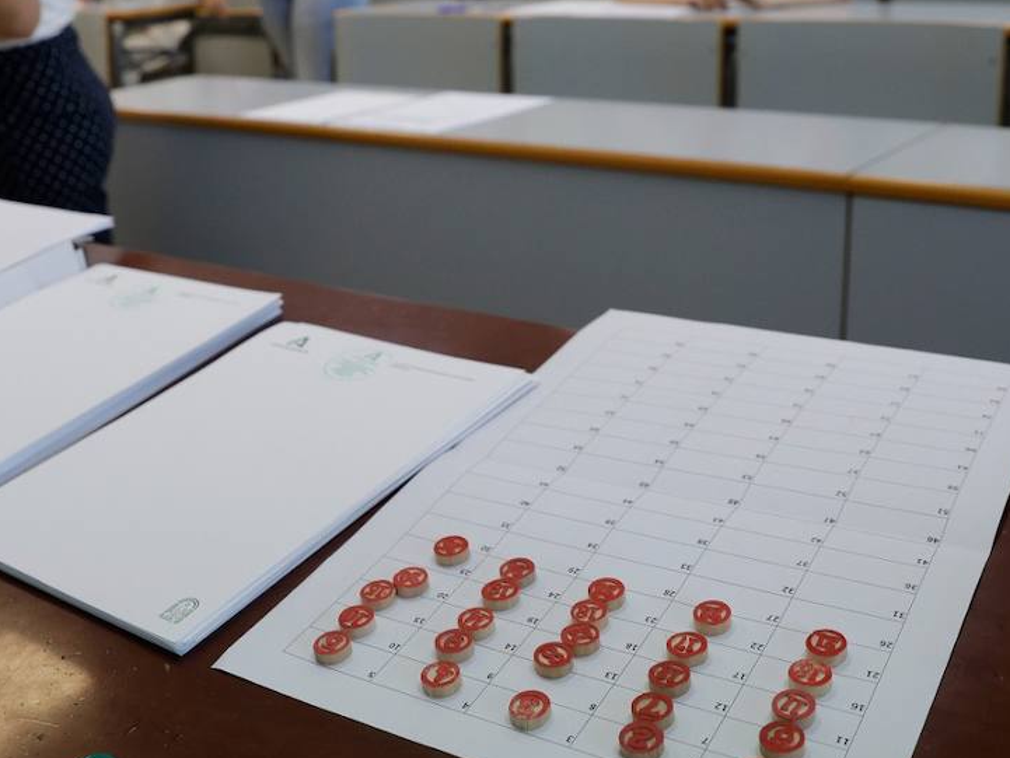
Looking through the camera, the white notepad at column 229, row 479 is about 0.784 m away.
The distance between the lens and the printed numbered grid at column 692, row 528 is 0.719 m.
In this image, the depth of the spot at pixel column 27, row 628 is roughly 0.710 m.
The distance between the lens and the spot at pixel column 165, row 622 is 0.690 m.
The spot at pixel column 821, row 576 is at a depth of 0.683 m.
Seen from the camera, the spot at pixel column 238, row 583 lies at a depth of 0.707 m.
